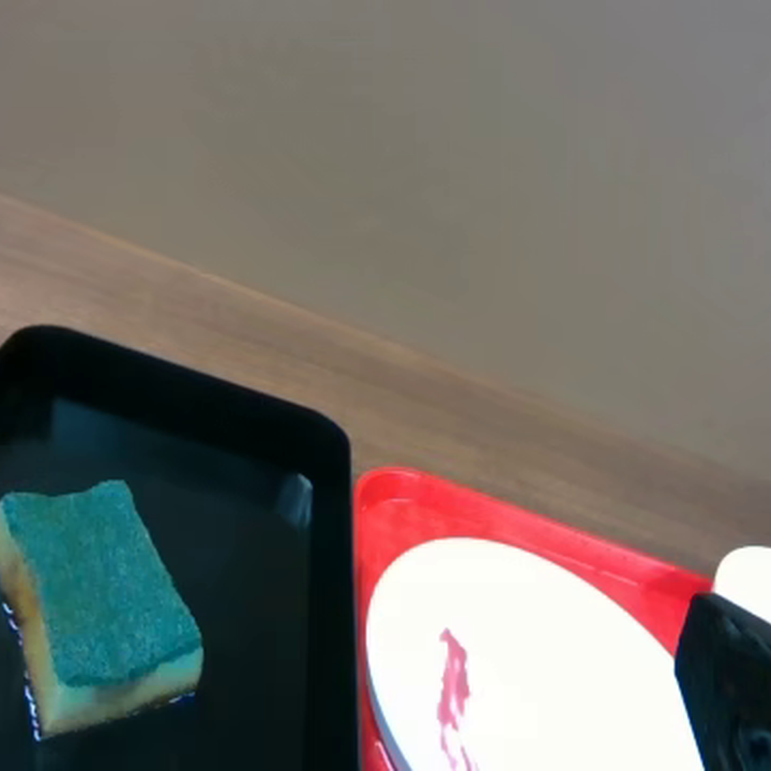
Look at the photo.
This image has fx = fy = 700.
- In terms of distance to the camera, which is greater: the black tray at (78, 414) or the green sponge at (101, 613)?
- the black tray
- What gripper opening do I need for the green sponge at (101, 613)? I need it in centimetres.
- 5.5 cm
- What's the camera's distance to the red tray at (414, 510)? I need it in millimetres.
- 422 mm
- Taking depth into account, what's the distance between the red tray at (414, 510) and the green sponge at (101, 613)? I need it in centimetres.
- 21.8 cm
